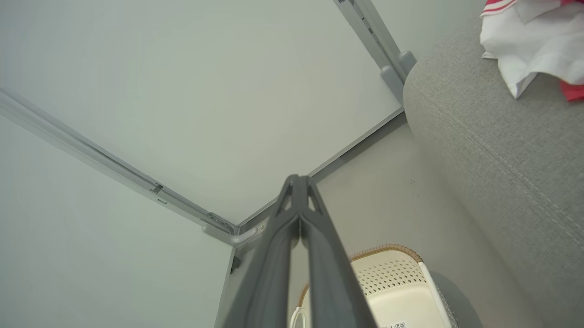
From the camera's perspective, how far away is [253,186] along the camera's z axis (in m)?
0.988

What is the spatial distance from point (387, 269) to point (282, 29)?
67.6 centimetres

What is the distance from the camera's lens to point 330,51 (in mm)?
677

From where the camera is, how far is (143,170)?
3.059 feet

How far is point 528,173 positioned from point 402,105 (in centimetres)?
63.9

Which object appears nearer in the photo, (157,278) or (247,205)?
(157,278)

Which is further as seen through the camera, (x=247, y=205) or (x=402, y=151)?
(x=247, y=205)

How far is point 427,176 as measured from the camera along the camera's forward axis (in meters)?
0.631

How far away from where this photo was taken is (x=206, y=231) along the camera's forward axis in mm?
957

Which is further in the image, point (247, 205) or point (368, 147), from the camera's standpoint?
point (247, 205)

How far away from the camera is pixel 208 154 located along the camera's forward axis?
0.892 metres

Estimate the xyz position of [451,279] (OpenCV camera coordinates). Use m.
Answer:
(0.329, 0.241, 0.449)

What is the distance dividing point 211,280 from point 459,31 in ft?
3.339

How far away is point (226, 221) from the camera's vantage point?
111.8cm

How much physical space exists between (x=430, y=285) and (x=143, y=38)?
0.913 m

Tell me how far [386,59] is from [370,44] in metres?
0.071

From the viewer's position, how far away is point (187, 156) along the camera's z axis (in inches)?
35.28

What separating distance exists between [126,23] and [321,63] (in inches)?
22.98

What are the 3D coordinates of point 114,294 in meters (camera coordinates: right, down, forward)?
(-0.507, 0.378, 0.616)

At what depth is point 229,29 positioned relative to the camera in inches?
25.29

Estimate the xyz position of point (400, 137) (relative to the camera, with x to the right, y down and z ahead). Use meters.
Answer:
(0.389, -0.091, 0.796)
